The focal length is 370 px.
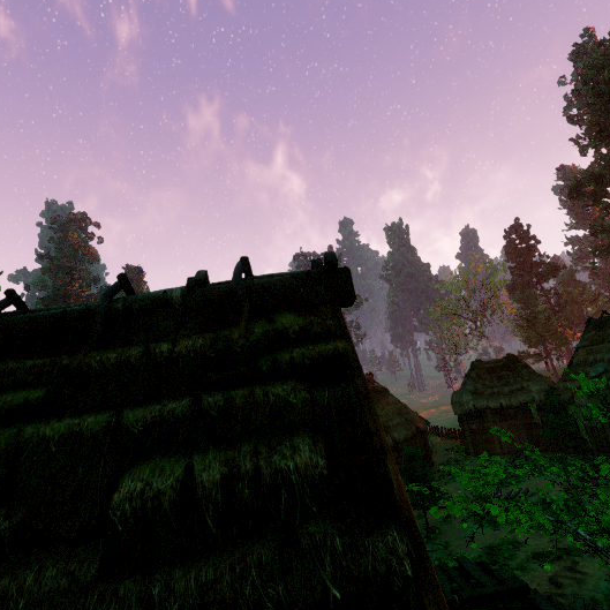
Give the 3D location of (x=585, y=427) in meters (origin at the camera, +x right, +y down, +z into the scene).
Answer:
(16.60, 7.21, 21.36)

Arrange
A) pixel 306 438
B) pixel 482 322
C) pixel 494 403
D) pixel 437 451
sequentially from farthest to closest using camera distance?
pixel 482 322, pixel 437 451, pixel 494 403, pixel 306 438

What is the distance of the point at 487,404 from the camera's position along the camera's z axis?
25376 mm

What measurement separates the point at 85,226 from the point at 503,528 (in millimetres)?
82147

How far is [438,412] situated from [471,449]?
29956 millimetres

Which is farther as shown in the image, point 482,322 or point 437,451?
point 482,322

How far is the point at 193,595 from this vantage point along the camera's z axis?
7.53 ft

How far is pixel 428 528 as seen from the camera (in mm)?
16085

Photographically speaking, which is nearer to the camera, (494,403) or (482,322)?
(494,403)

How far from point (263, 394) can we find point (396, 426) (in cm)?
2535

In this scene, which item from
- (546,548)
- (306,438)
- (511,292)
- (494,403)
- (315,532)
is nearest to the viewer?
(315,532)

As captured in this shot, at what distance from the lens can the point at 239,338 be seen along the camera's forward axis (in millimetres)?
4474

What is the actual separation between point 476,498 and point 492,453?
24.5 metres

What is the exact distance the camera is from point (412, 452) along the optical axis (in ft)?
55.1

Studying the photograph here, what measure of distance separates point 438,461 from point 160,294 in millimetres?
29237

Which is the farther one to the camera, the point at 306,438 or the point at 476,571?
the point at 476,571

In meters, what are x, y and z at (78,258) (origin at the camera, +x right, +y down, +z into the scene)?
(-43.43, -8.99, 72.65)

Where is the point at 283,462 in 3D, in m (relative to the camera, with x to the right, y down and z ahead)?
(-0.17, 1.25, 2.96)

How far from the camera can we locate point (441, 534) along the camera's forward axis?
52.6 feet

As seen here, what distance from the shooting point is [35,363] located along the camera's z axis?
4.55m

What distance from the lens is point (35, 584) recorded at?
249cm

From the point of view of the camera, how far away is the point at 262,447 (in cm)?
312

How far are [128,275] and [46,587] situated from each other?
76621 millimetres
